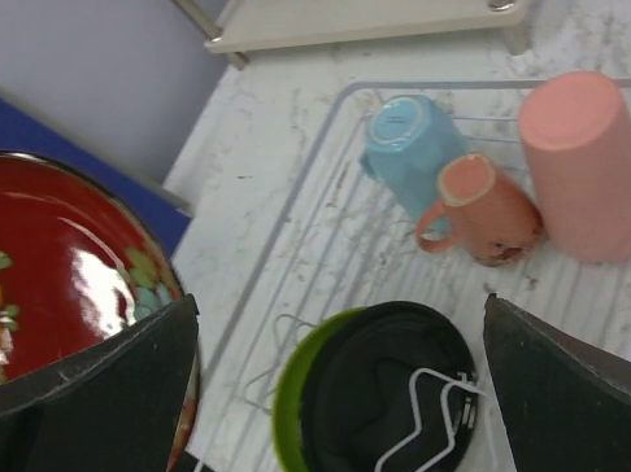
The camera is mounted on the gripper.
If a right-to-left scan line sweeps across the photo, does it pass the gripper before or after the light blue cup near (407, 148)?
after
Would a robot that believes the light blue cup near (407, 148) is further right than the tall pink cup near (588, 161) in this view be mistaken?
yes
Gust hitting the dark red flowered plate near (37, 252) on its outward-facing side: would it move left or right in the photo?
right
